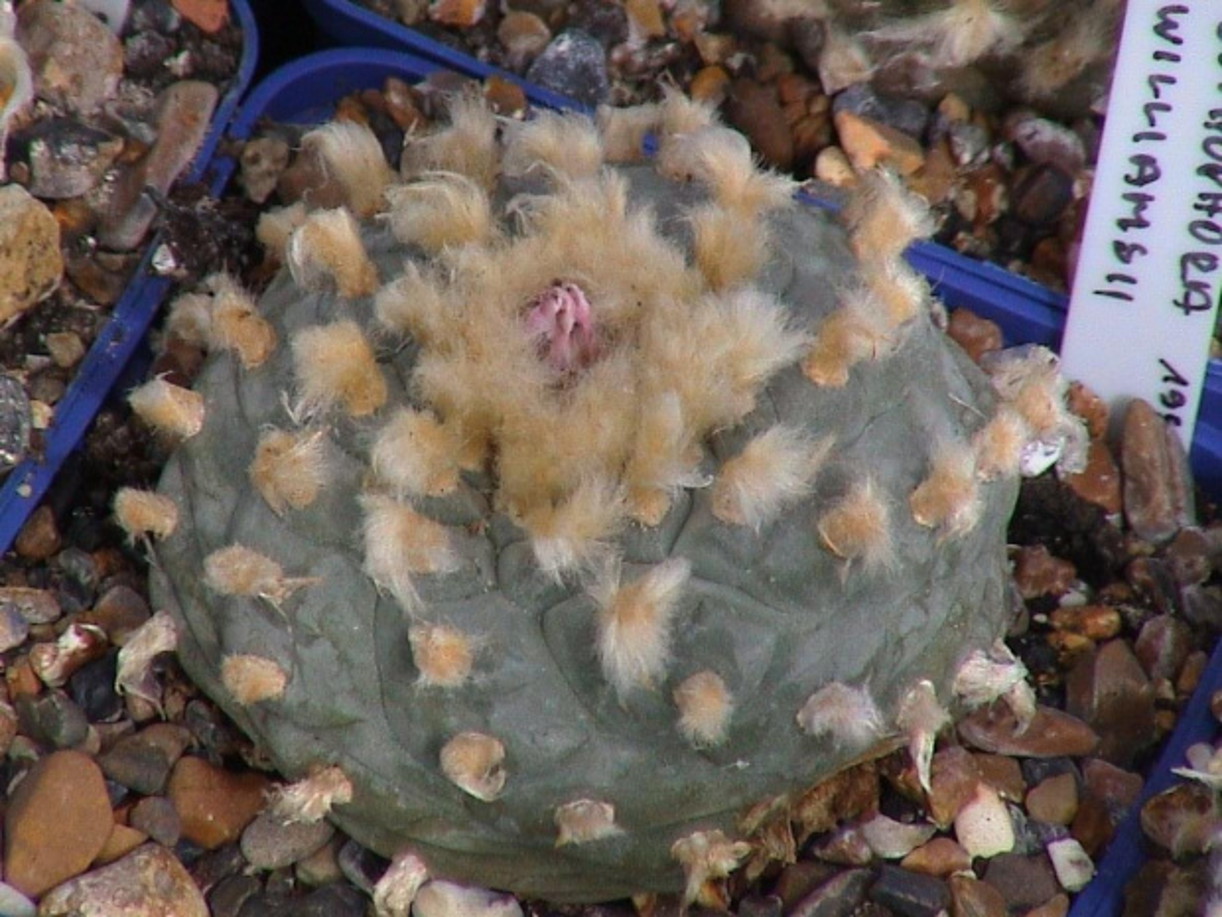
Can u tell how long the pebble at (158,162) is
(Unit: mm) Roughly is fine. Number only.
20
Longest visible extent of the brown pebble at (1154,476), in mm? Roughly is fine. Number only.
15
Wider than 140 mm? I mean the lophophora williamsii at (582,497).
No
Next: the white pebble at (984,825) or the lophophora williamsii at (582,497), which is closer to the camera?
lophophora williamsii
